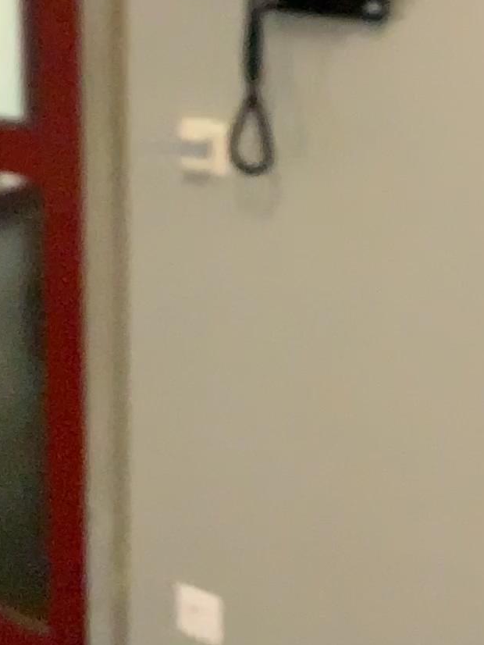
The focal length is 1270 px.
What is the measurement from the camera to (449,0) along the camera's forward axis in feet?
5.26

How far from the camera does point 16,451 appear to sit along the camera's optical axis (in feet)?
11.5

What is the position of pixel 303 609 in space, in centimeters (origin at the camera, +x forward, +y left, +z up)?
(205, -10, -44)

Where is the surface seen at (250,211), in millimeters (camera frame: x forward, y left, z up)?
(1880, -13, 164)

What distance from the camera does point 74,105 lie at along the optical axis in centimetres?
201

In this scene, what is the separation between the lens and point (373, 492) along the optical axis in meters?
1.91

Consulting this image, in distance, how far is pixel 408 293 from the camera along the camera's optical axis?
1770 millimetres

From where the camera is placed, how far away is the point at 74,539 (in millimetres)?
2275

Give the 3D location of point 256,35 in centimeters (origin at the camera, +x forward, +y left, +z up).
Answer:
(178, -2, 41)

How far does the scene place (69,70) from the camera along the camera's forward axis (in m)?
2.01

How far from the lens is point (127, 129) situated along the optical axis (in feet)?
6.40

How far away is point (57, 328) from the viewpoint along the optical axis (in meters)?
2.16
